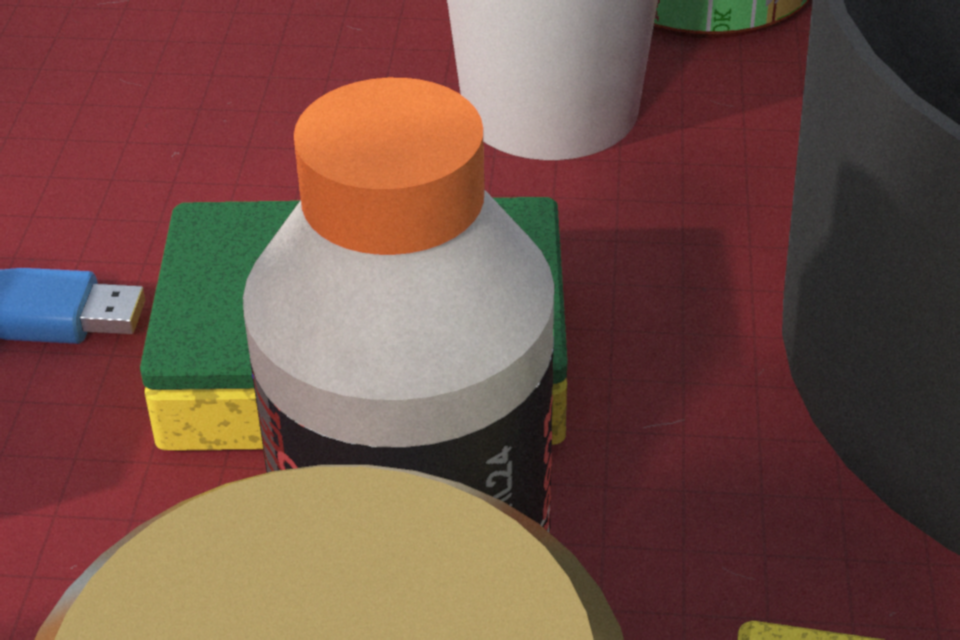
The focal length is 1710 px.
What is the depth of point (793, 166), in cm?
44.3
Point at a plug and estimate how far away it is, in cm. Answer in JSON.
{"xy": [64, 305], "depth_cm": 39.1}
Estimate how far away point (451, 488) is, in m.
0.197
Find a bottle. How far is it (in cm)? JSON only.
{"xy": [403, 303], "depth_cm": 27.1}
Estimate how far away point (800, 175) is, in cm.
36.2
